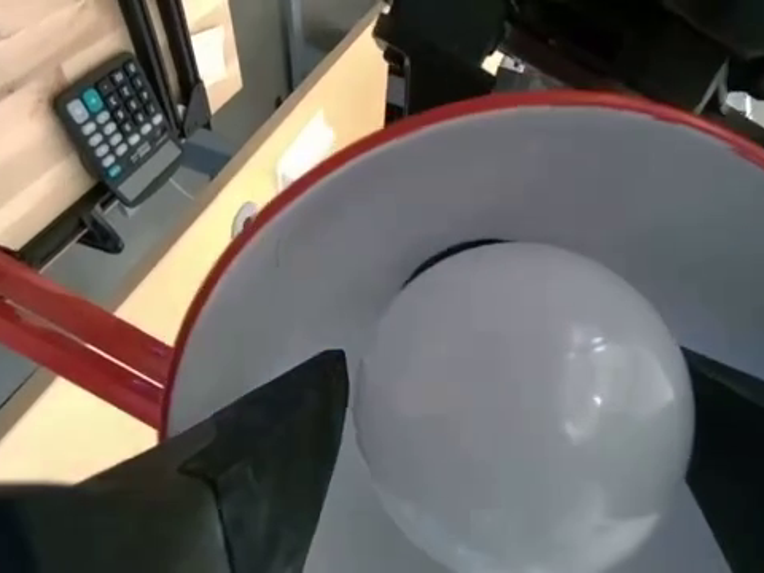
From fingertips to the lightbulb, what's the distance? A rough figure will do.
3 centimetres
